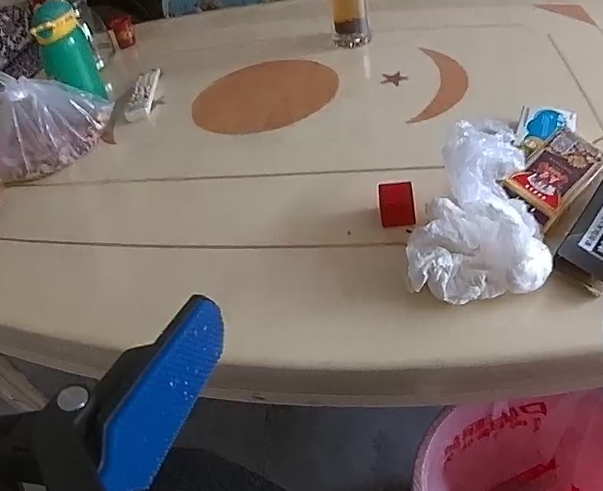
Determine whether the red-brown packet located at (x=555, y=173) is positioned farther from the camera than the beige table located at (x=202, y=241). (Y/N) N
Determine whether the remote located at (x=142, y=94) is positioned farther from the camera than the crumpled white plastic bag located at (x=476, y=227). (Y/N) Y
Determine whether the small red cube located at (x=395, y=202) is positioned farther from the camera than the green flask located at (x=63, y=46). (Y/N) N
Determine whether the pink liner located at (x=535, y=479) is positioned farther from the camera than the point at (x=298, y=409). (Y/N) N
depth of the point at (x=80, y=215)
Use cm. 53.0 centimeters
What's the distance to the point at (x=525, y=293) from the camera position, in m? 0.340 meters
